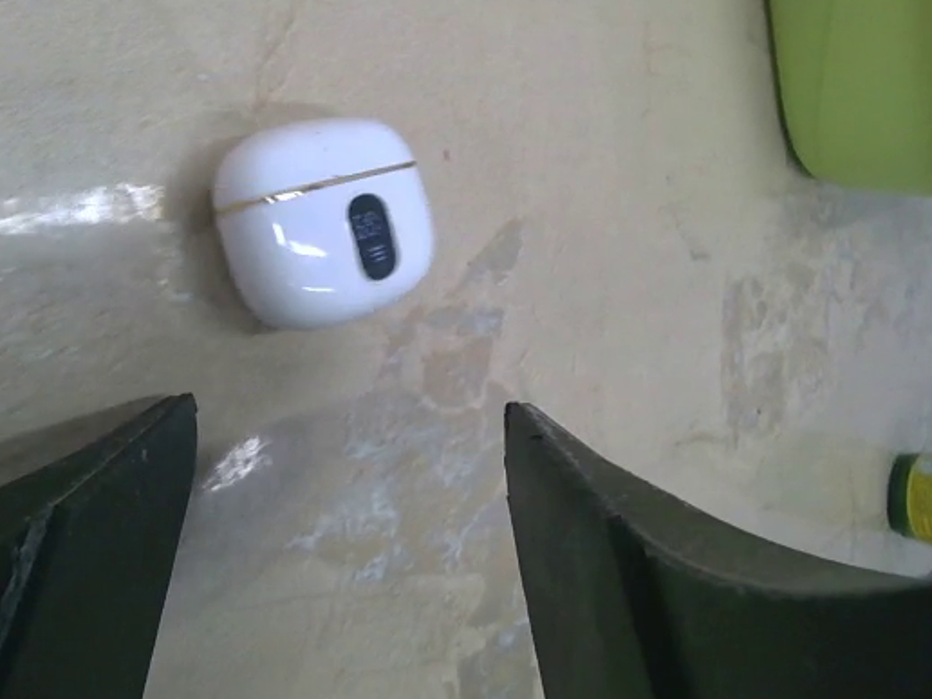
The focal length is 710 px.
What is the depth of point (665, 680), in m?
0.064
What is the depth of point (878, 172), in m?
0.333
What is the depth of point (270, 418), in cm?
16.6
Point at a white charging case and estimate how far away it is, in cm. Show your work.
Pixel: (320, 201)
Edges: (300, 124), (348, 318)
Apparent span = sqrt((348 - 300)^2 + (318 - 124)^2) = 200 px
True span ≈ 4.3 cm
Distance from the camera = focal length * true span / apparent span = 710 * 4.3 / 200 = 15.3 cm
